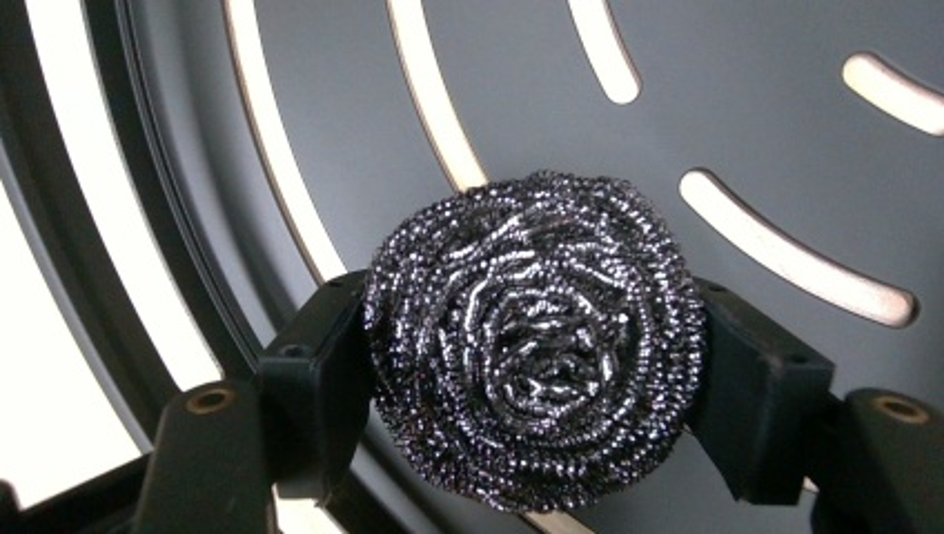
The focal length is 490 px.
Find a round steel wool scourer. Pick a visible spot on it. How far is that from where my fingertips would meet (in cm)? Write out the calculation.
Where the fingertips would meet: pixel (509, 294), depth ≈ 11.2 cm
Round steel wool scourer: pixel (535, 317), depth ≈ 6.1 cm
Ahead = object depth - fingertip depth = 6.1 - 11.2 = -5.1 cm
Right of the fingertips ≈ -0.1 cm
Down from the fingertips ≈ 0.0 cm
Total distance = sqrt(ahead^2 + right^2 + down^2) = sqrt((-5.1)^2 + (-0.1)^2 + 0.0^2) = 5.1 cm
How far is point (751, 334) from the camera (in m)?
0.068
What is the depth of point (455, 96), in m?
0.114
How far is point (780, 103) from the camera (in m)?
0.106
